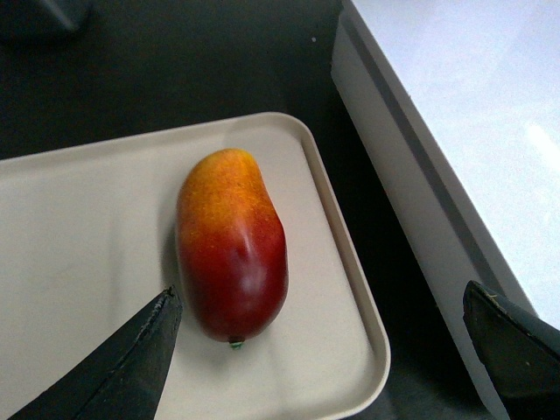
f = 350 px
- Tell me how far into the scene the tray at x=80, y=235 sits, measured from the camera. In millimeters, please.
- Somewhere near 240 mm.
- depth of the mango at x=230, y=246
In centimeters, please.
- I'd estimate 17.8 cm.
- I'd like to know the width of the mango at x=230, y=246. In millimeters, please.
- It's about 57 mm across.
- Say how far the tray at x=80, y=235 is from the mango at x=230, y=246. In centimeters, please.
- Straight line: 13.0 cm.
